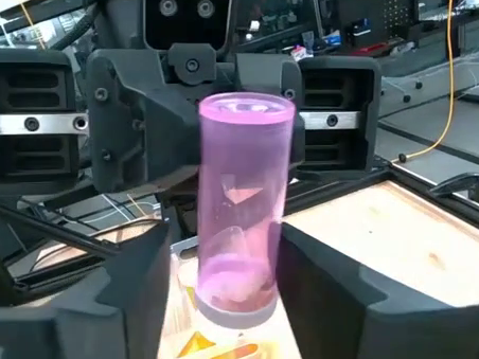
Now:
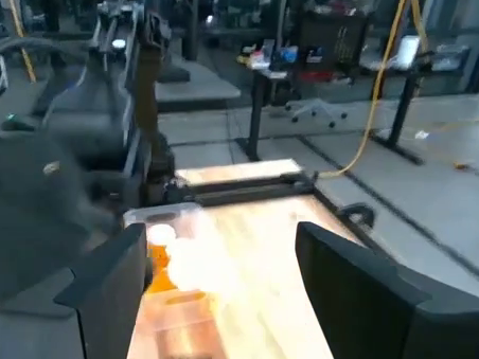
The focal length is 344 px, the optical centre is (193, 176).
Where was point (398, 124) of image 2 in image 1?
out of view
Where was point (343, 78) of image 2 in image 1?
[404, 45]
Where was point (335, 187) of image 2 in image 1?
[429, 166]
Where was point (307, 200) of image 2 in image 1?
[388, 187]
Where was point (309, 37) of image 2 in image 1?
[350, 12]
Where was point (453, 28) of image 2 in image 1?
out of view
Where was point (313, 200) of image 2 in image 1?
[395, 185]
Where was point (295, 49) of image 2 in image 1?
[338, 32]
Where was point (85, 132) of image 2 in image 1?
moved
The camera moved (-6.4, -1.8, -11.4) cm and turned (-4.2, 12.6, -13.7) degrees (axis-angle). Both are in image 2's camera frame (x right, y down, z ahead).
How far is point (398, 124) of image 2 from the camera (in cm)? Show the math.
Same point in image 1: out of view, so can't triangulate
Depth ≈ 329.8 cm
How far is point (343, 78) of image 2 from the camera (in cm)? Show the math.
Same point in image 1: (404, 45)
Lens distortion: small
Without the rotation = (404, 45) rotated by (4.2, -12.6, 13.7) degrees = (340, 73)
Disparity in y = 73 - 78 = -5 px, too small to triangulate
Depth ≈ 246.5 cm
